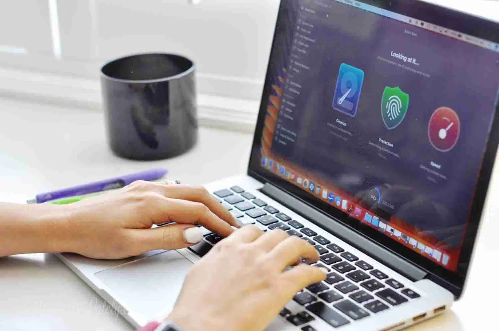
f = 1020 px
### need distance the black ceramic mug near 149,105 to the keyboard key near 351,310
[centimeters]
Somewhere around 33.9 centimeters.

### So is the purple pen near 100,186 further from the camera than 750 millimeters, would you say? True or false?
true

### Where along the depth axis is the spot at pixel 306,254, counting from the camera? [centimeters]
It's roughly 76.9 centimeters from the lens.

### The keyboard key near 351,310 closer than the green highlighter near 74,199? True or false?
true

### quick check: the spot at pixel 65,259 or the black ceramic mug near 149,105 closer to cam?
Going with the spot at pixel 65,259.

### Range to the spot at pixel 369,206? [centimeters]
82.4 centimeters from the camera.

